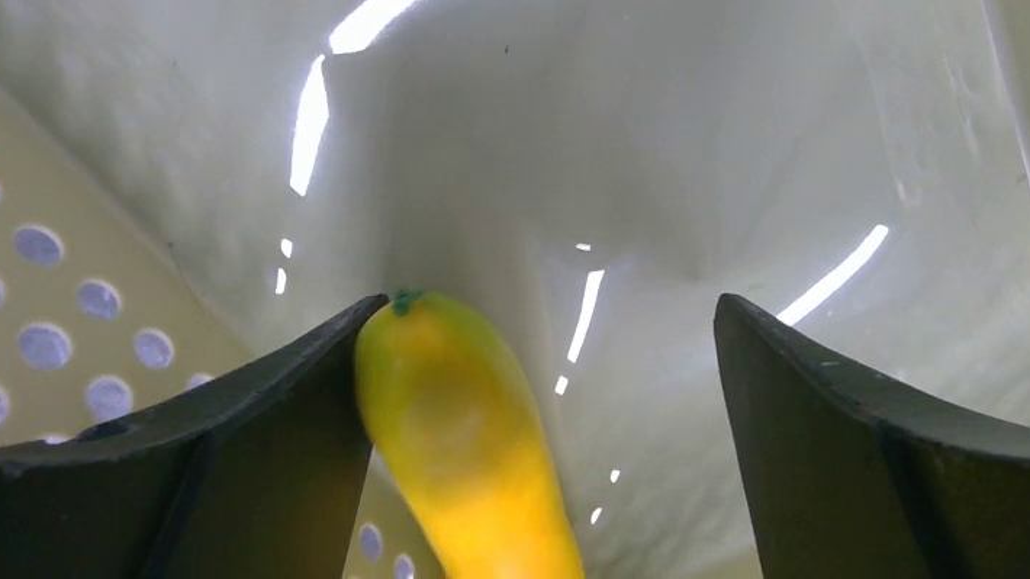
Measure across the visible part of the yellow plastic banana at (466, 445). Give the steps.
Actual size ~ 3.2 cm
Edge pixels: (393, 477), (537, 415)
Size in the image = sqrt((537 - 393)**2 + (477 - 415)**2) = 157 px
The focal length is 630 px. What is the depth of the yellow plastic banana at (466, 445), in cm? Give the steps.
Distance = focal length * actual size / size in the image = 630 * 3.2 / 157 = 12.8 cm
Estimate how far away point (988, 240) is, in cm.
16.0
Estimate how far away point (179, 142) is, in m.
0.135
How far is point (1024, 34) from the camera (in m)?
0.132
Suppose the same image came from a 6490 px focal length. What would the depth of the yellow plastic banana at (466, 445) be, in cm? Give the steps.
Distance = focal length * actual size / size in the image = 6490 * 3.2 / 157 = 132.3 cm
